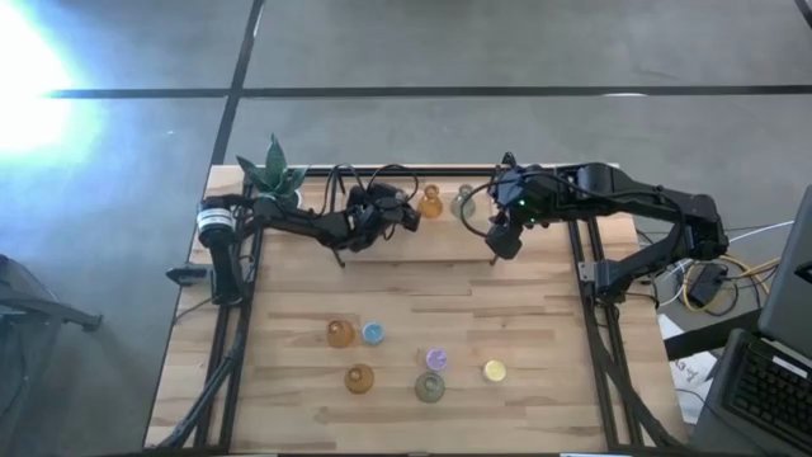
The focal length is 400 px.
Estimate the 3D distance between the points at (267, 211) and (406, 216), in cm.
34.2
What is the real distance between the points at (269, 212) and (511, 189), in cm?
42.1
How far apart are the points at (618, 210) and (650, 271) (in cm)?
29.5
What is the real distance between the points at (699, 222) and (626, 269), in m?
0.252
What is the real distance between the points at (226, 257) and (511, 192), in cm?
56.3
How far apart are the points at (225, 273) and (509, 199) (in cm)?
61.6
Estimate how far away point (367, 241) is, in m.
0.904
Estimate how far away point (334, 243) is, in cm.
85.4
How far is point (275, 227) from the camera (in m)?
0.757
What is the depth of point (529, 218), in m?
0.712
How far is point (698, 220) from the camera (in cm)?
62.0
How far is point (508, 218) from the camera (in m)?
0.746
